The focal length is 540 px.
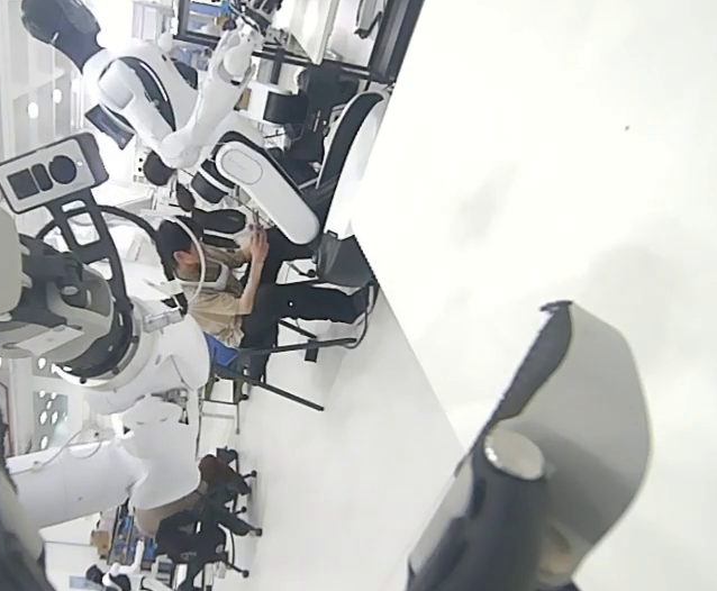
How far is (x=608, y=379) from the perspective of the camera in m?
0.086

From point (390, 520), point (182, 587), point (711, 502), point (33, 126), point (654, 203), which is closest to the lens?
point (711, 502)

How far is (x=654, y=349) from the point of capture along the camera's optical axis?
0.236 m

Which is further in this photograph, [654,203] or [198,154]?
[198,154]

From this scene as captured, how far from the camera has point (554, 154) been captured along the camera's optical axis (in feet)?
1.035

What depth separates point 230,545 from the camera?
397.6 cm

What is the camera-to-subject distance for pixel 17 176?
282 mm

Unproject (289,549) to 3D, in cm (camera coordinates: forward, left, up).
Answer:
(302.0, 42.2, -154.3)

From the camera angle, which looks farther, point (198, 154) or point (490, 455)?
point (198, 154)

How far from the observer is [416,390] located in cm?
198.8

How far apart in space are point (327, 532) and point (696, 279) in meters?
2.589

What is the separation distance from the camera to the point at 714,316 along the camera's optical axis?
218mm

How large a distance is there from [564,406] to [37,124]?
6855 millimetres

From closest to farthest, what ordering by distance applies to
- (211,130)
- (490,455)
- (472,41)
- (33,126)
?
(490,455)
(472,41)
(211,130)
(33,126)

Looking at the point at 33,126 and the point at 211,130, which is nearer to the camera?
the point at 211,130

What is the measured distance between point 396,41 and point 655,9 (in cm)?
212.3

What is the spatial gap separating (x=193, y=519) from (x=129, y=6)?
5103mm

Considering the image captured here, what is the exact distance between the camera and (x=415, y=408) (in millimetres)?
1962

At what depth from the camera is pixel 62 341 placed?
0.857 ft

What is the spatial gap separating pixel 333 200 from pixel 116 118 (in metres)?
0.823

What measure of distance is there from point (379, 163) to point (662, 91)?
336 millimetres

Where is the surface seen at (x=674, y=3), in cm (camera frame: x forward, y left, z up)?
(26.0, -13.0, 12.5)

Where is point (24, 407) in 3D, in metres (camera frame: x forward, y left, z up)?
(4.992, 3.748, -1.254)
